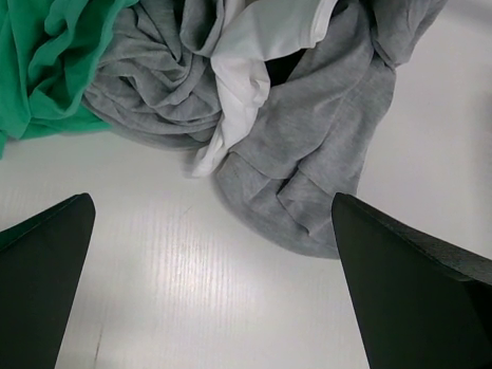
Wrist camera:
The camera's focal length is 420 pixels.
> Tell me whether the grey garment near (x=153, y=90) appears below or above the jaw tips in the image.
In the image, the grey garment near (x=153, y=90) is above the jaw tips.
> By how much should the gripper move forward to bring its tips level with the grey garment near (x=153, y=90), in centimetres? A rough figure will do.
17 cm.
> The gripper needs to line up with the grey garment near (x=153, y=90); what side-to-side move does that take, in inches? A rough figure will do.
Probably 2 in to the left.
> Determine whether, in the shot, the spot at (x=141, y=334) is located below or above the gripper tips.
The spot at (x=141, y=334) appears below the gripper tips in the shot.
